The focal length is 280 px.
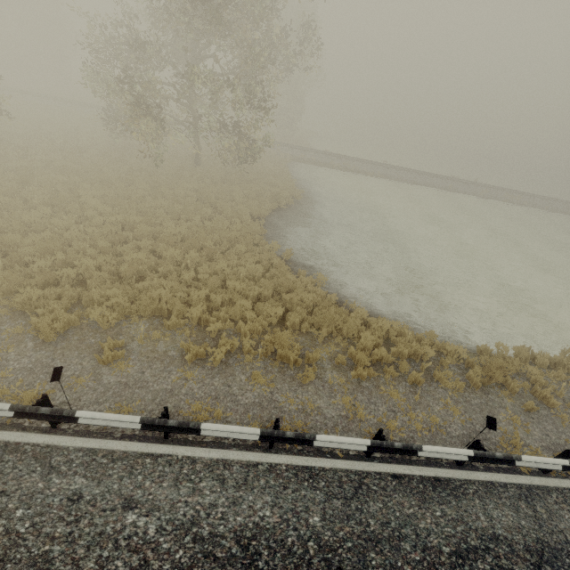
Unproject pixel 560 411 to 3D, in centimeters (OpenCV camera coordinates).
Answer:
(754, 345, 780)

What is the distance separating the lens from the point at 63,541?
3.95 metres

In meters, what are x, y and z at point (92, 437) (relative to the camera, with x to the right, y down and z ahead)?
(-3.49, 2.76, 5.16)

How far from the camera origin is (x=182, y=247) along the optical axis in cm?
1130

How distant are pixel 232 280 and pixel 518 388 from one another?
29.9 ft

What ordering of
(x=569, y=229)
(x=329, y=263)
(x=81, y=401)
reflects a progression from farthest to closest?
(x=569, y=229)
(x=329, y=263)
(x=81, y=401)

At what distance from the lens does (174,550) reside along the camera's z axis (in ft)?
13.4

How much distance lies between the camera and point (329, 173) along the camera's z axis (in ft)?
96.9

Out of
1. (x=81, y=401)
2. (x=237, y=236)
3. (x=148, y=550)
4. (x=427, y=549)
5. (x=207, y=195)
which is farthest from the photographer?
(x=207, y=195)

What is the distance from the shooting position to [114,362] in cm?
664

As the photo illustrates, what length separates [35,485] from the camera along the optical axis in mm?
4410

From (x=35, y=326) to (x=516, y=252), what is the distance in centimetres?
2620

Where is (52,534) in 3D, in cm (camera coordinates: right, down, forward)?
(-325, 350, 399)

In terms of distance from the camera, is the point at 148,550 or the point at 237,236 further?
the point at 237,236

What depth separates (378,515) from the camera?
16.1 ft

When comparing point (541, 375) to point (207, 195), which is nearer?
point (541, 375)

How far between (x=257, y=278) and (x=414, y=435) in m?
6.87

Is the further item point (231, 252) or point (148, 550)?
point (231, 252)

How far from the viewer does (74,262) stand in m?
8.80

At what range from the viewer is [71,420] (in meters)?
4.74

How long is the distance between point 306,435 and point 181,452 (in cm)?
232
